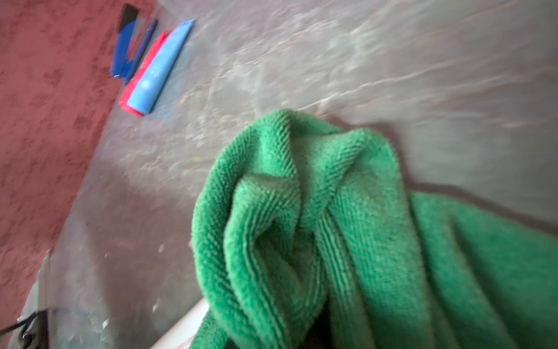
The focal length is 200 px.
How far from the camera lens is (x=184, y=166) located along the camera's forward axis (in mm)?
196

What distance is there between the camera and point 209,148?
0.178 m

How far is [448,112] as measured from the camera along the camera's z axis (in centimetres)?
7.8

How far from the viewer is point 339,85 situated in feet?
0.370

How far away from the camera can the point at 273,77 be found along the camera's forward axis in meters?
0.150

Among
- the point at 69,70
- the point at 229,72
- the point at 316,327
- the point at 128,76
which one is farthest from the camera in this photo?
the point at 69,70

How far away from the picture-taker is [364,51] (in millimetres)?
109

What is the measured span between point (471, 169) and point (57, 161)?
0.759 metres

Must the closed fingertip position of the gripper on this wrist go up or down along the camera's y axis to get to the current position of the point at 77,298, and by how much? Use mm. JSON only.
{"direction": "down", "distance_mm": 120}

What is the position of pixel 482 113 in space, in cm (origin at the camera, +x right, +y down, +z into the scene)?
(7.7, -2.0, 7.2)

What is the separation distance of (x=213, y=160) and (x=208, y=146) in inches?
0.72

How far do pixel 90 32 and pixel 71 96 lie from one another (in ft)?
0.543

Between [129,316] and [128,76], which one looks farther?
[128,76]

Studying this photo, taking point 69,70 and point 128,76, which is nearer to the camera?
point 128,76

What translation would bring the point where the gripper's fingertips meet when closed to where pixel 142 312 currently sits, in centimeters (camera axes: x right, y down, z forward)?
(-11.8, 6.6, 7.7)

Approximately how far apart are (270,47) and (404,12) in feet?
0.316

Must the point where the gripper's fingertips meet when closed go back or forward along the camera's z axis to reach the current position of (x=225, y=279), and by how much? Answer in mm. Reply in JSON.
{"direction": "back", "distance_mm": 33}

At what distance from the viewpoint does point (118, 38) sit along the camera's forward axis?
0.431m

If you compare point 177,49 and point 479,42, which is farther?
point 177,49

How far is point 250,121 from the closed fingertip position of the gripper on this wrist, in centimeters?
10.6

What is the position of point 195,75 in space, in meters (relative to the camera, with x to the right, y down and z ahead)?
(-0.099, -0.110, 0.241)

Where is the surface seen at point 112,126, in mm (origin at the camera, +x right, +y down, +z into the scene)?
(-366, -94, 440)

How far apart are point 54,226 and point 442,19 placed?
31.46 inches

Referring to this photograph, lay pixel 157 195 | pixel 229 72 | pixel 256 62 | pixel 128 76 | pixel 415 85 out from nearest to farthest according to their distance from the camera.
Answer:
pixel 415 85, pixel 256 62, pixel 229 72, pixel 157 195, pixel 128 76

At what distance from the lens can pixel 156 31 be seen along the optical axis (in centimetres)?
43.8

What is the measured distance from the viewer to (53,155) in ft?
1.615

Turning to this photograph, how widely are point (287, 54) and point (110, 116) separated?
1.778ft
